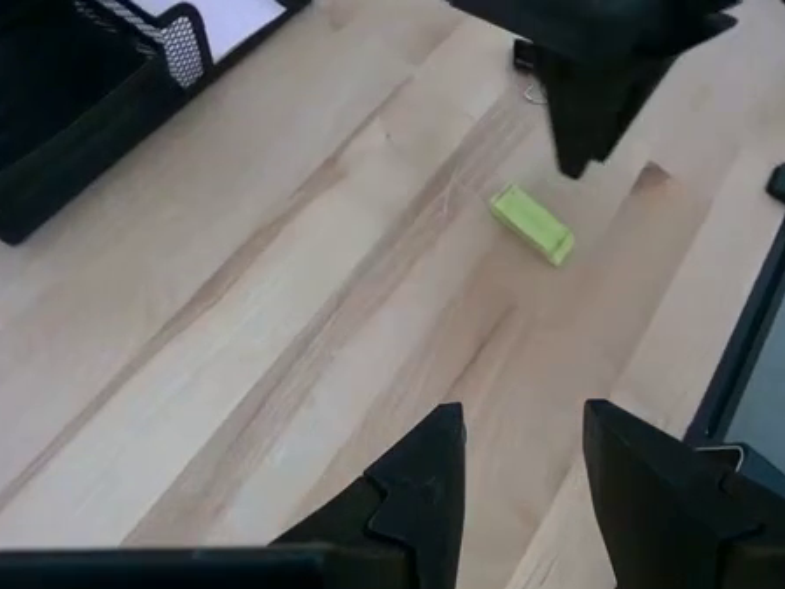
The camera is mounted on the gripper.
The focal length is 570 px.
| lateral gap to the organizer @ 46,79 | Left 20.9 centimetres |
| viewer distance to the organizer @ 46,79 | 26.2 centimetres |
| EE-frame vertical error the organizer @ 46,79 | Up 7.2 centimetres |
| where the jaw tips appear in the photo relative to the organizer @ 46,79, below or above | Below |
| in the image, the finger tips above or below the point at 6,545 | Above |
